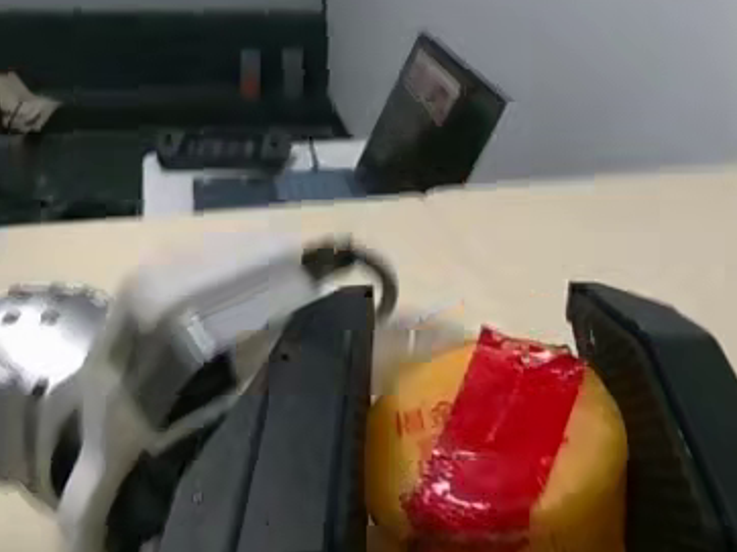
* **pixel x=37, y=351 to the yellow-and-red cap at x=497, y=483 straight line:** 21.6 cm
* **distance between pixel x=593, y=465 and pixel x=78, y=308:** 23.3 cm
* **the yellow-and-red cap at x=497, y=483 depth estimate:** 7.2 cm
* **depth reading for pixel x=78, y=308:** 27.5 cm
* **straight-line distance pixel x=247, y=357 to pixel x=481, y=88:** 77.4 cm
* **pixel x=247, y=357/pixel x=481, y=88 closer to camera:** Pixel x=247, y=357
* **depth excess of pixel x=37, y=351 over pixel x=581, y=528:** 18.2 cm
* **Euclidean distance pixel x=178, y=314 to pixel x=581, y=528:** 12.1 cm
